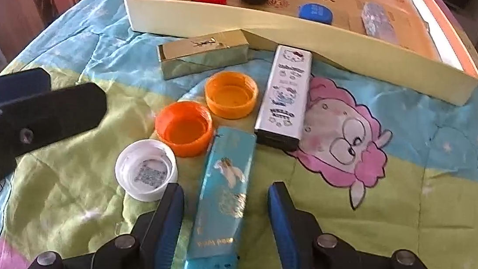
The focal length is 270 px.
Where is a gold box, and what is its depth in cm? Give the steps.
Pixel: (207, 52)
Edges: (159, 62), (248, 43)
Size in pixels = √((248 − 159)² + (62 − 43)²) = 91 px
Real size ≈ 6.0 cm
Distance from the camera = focal length × real size / size in pixels = 270 × 6.0 / 91 = 17.8 cm
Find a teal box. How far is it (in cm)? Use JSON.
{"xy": [212, 252], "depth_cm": 10.1}
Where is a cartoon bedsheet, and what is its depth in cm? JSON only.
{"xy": [428, 177], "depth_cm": 13.0}
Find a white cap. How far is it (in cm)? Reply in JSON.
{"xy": [146, 165], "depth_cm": 12.8}
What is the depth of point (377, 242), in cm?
10.9
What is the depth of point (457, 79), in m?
0.150
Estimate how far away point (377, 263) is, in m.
0.069
